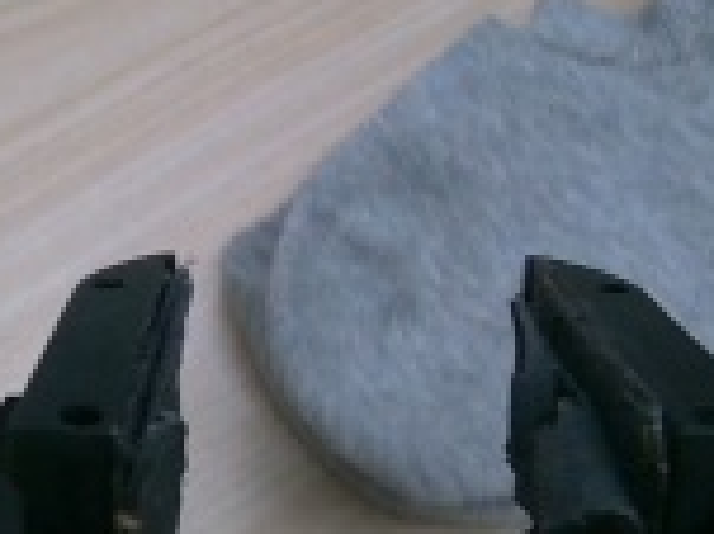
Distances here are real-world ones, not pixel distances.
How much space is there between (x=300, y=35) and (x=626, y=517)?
0.168 meters

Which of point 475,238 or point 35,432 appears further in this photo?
point 475,238

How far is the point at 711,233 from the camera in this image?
0.205 metres

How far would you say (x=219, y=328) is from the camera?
0.179 meters

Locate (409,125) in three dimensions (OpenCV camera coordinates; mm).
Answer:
(10, -28, 204)

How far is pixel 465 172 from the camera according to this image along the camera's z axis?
0.201 metres

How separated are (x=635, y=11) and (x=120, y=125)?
0.421 feet

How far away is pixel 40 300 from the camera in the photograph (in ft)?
0.577

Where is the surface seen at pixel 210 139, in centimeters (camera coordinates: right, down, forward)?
(-3.0, -2.6, 20.5)

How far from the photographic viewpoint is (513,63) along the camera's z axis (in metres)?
0.219

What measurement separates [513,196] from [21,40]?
0.106 m

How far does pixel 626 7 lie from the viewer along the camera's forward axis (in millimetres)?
256

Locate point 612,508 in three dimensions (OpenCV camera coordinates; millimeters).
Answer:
(19, 18, 80)

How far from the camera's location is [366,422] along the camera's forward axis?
16.6cm

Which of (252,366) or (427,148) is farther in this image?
(427,148)

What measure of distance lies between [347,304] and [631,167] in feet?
0.230

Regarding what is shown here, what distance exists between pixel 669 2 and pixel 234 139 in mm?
104

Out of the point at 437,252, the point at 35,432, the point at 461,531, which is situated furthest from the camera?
the point at 437,252

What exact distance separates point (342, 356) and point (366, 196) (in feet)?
0.115

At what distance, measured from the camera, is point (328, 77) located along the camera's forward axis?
0.222 meters

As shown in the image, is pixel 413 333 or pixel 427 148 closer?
pixel 413 333

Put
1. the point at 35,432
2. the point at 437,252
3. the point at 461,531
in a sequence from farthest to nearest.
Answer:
the point at 437,252 > the point at 461,531 > the point at 35,432

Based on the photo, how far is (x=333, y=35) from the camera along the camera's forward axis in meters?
0.230
